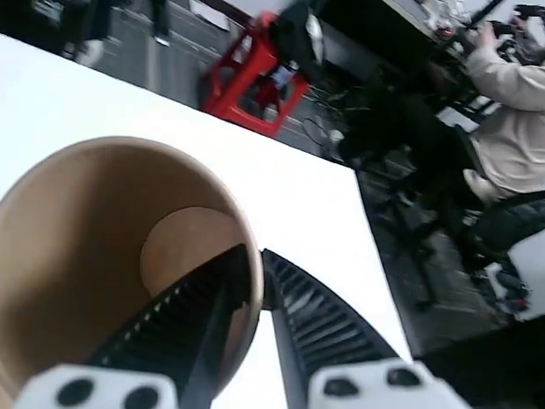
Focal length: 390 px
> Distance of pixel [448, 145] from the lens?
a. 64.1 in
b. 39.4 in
a.
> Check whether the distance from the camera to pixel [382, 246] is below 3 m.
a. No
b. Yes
b.
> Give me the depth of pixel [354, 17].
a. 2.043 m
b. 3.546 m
a.
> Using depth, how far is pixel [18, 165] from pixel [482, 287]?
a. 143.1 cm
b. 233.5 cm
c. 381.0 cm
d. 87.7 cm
b.
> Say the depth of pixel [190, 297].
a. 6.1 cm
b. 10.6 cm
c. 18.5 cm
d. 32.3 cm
b.
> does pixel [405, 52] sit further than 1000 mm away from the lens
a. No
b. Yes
b.
